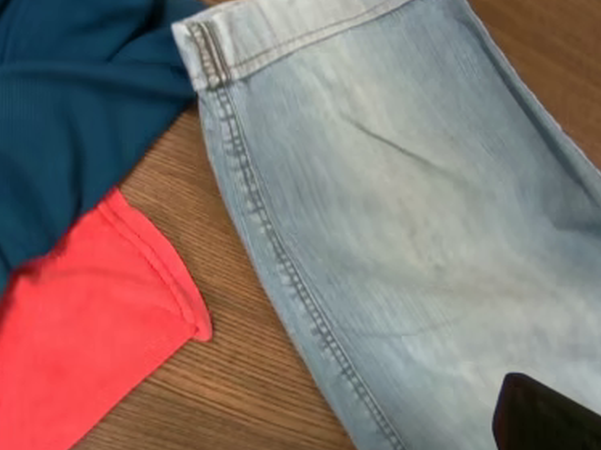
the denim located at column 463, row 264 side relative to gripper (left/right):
right
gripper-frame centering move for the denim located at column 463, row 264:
13 cm right, 9 cm down
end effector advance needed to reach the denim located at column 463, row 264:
20 cm
